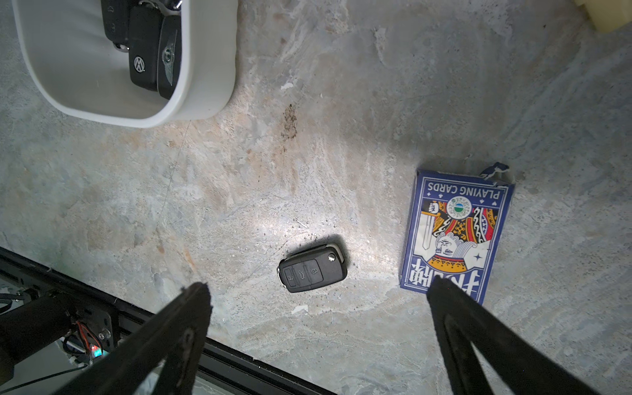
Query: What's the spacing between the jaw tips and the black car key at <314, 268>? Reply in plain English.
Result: About 0.101 meters straight-line.
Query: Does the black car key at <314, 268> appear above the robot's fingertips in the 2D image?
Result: Yes.
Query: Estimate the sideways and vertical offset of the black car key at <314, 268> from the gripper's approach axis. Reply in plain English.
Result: Move the gripper 0.005 meters to the left and 0.052 meters down.
